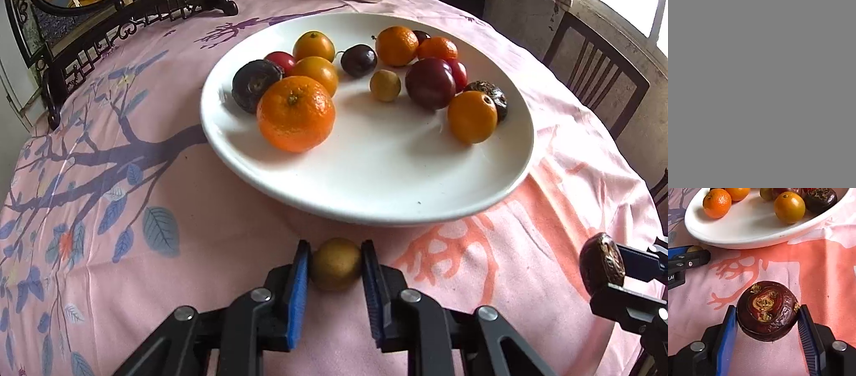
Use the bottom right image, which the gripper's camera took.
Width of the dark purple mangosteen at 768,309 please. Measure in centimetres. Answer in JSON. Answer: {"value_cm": 3.7}
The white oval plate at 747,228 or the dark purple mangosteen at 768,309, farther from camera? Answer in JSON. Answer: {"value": "white oval plate"}
